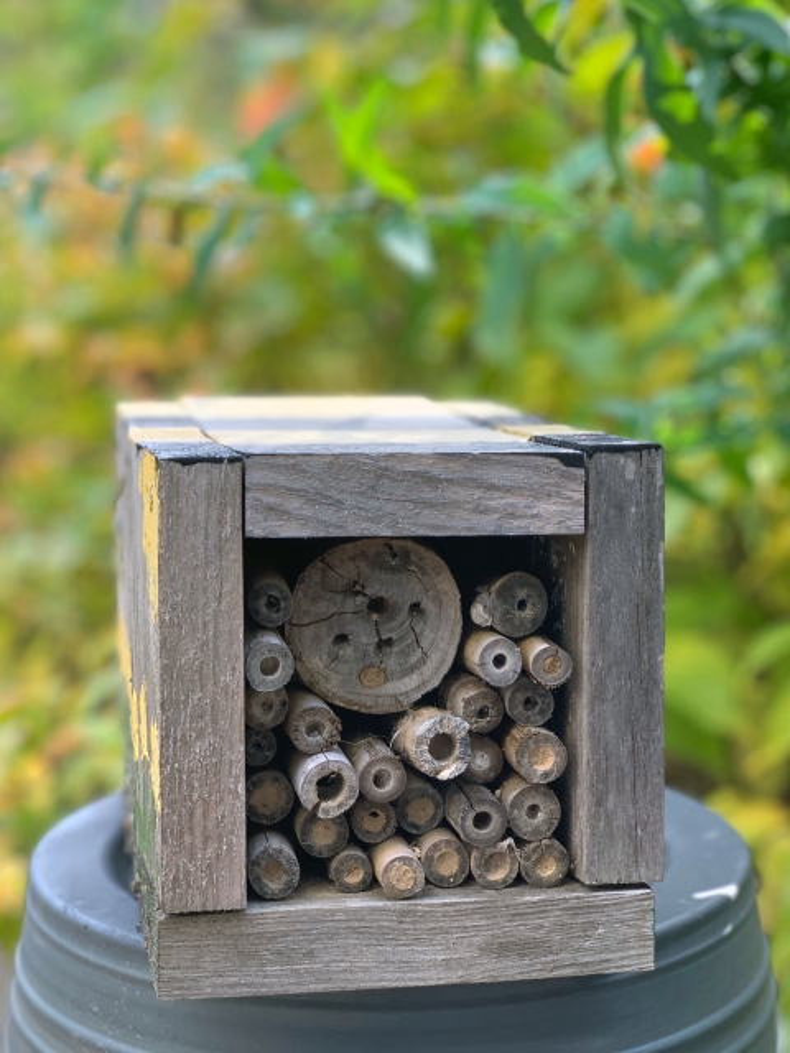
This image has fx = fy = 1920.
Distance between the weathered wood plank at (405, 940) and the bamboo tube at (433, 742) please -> 5.8 centimetres.
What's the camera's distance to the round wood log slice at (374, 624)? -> 57.5 centimetres.
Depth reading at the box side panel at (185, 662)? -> 54.2 centimetres.
